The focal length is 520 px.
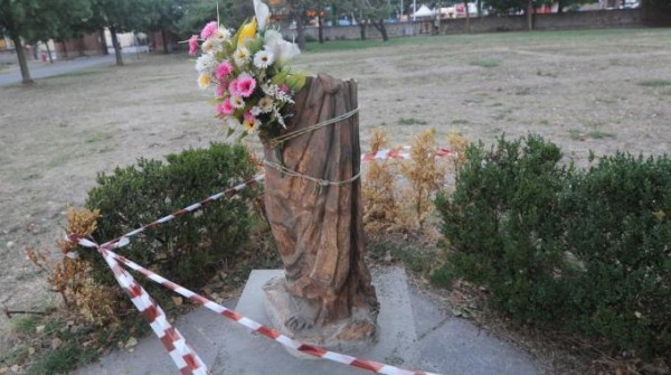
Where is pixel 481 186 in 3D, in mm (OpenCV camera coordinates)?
(889, -7, 3156)

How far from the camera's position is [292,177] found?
2580mm

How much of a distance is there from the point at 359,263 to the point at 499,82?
1246 centimetres

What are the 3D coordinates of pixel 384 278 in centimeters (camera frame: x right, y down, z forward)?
(33, 61, 352)

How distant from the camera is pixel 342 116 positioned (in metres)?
2.50

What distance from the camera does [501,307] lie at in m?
3.25

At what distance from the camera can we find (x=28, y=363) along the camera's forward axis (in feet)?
11.1

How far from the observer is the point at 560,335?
321cm

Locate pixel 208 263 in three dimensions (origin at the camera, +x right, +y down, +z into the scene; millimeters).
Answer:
(-991, 594, 4047)

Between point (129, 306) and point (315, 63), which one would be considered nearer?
point (129, 306)

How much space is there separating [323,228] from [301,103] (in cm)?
63

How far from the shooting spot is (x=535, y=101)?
36.4 feet

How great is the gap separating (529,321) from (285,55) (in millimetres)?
2155

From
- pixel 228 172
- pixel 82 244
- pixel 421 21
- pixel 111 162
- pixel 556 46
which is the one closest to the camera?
pixel 82 244

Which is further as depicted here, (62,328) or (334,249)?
(62,328)

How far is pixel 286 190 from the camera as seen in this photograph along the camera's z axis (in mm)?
2627

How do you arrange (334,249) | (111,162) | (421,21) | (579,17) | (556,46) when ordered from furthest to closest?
1. (421,21)
2. (579,17)
3. (556,46)
4. (111,162)
5. (334,249)

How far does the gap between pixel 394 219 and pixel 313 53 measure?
29.6m

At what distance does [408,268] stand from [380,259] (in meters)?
0.27

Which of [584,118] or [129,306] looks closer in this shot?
[129,306]

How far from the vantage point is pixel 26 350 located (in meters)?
3.49

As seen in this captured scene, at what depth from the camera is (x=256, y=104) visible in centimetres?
235

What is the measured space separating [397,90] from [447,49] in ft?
47.6
